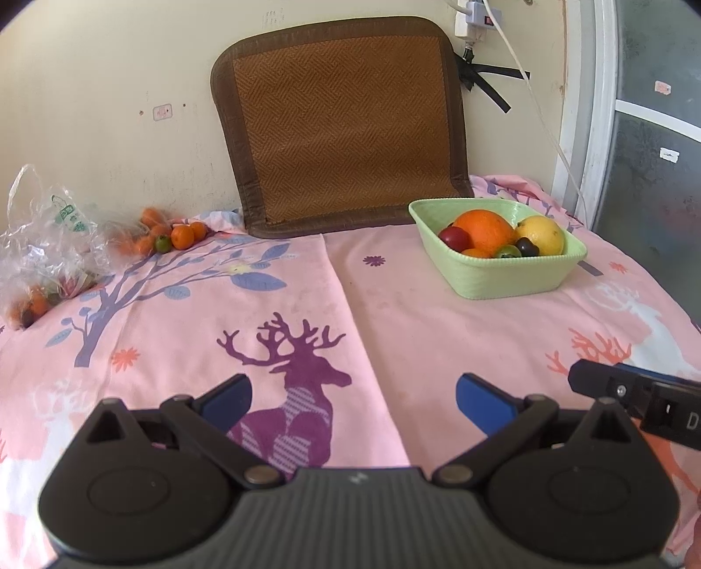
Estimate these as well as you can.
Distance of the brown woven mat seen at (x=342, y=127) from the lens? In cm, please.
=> 45.5 centimeters
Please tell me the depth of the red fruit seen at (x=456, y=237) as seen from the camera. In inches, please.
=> 11.8 inches
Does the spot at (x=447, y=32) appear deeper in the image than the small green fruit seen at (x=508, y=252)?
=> Yes
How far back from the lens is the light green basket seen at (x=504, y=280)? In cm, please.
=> 28.4 centimeters
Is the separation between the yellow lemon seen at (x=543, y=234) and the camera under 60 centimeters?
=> Yes
